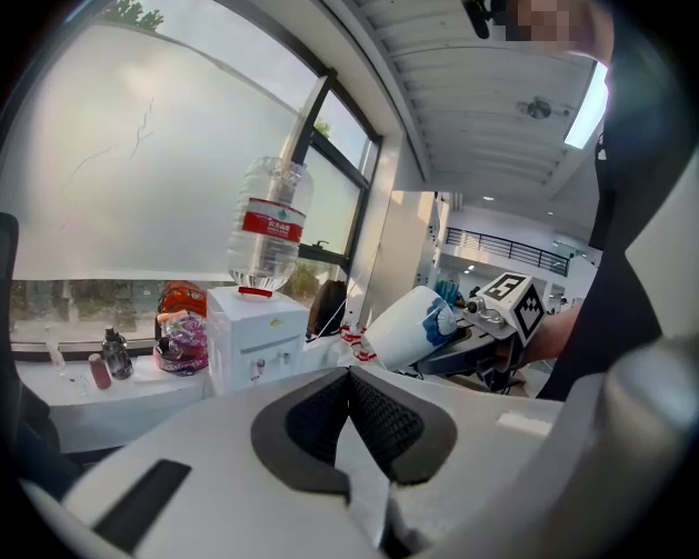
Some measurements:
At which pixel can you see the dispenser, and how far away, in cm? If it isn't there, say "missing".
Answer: (256, 335), 45 cm
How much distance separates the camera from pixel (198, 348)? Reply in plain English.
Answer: In this image, the depth of pixel (198, 348) is roughly 57 cm.
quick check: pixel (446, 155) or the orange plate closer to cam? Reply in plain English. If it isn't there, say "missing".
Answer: missing
